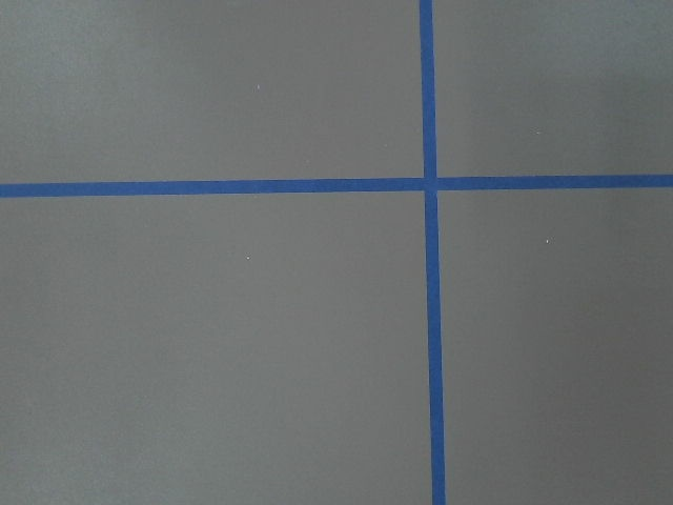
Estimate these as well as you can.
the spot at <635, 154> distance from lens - 37.0 centimeters
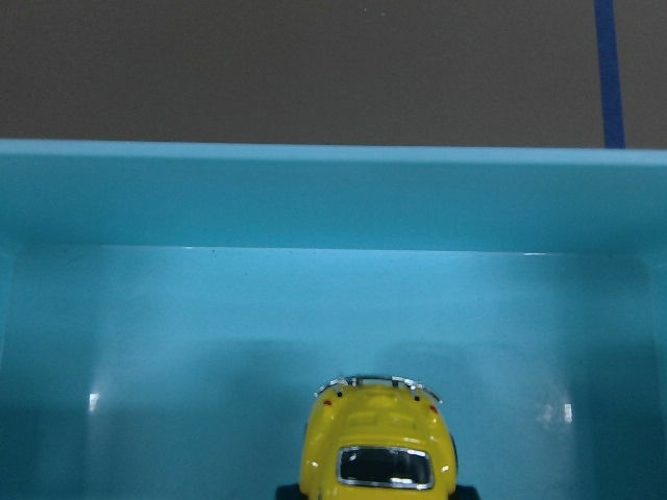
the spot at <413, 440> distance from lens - 12.9 centimeters
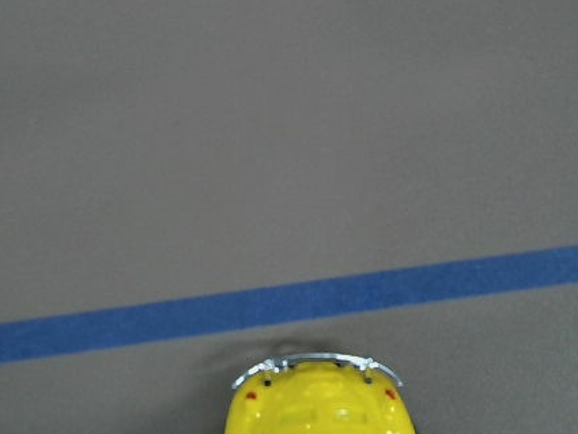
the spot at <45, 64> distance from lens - 18.2 centimeters
